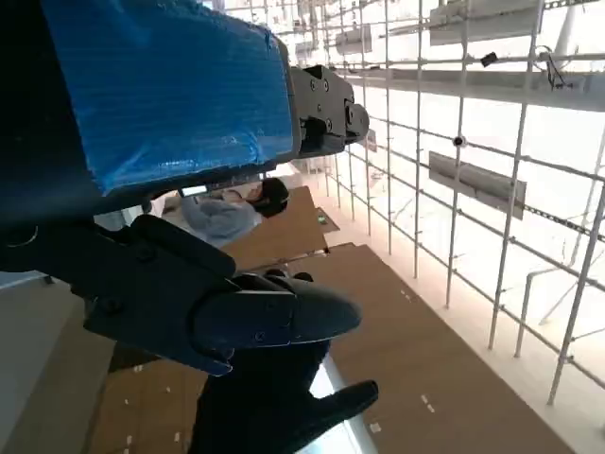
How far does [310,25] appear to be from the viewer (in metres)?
4.575

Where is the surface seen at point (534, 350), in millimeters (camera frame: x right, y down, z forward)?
(1654, 858, 2603)

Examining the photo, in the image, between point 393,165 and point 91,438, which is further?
point 393,165

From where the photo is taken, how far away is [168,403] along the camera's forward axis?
7.695 feet

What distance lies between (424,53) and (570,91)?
54.81 inches

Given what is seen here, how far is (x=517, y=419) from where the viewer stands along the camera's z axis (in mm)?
2057

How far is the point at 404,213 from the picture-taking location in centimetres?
402.3

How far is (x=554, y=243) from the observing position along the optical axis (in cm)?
246.1

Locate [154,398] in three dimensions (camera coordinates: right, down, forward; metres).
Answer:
(-0.953, 1.099, 2.389)

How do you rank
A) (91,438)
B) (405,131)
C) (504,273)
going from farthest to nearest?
(405,131) > (504,273) > (91,438)

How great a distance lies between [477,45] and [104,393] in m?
3.540

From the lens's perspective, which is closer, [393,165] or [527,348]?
[527,348]

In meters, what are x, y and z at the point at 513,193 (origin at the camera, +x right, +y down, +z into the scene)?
(1.515, -0.257, 2.624)

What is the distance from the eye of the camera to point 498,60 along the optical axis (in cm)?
248.1

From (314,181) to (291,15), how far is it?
208.1cm

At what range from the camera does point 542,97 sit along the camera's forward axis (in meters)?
2.267

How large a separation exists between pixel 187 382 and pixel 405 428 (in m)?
1.422

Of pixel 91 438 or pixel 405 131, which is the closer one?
pixel 91 438

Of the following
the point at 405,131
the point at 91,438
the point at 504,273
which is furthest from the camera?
the point at 405,131

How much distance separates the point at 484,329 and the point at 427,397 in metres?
0.952

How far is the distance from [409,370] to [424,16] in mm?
2816

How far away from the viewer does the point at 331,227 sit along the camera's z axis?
183.02 inches

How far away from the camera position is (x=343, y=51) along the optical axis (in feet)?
14.313
